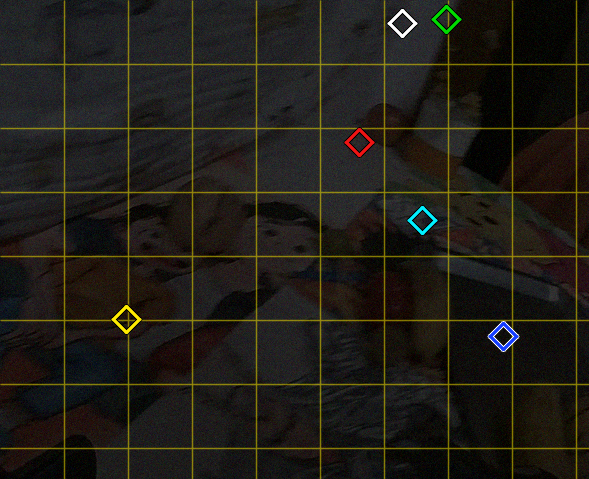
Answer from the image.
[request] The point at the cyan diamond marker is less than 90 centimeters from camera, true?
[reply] yes
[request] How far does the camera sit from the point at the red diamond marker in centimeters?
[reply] 70.2
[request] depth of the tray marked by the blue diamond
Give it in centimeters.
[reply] 40.3
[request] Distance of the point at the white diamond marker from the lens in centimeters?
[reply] 72.7
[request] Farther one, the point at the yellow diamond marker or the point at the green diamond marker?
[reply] point at the green diamond marker
